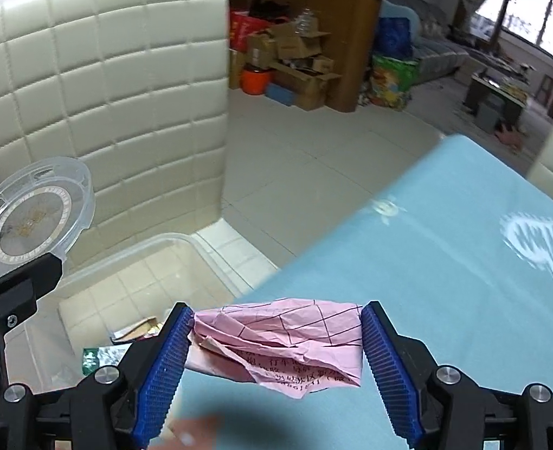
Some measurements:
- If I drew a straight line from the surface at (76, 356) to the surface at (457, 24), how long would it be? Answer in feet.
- That's roughly 19.9 ft.
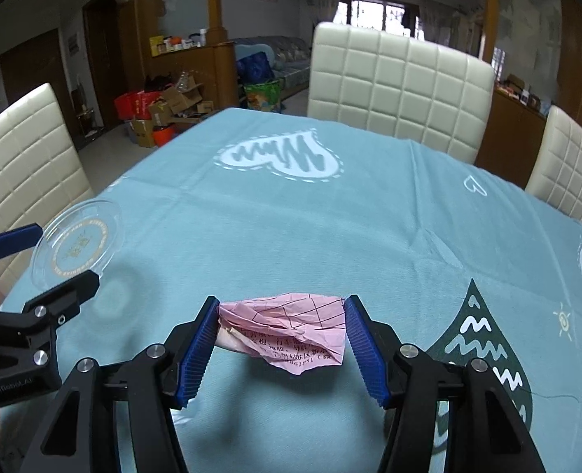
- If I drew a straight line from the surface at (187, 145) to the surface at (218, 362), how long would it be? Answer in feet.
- That's roughly 1.1 ft.
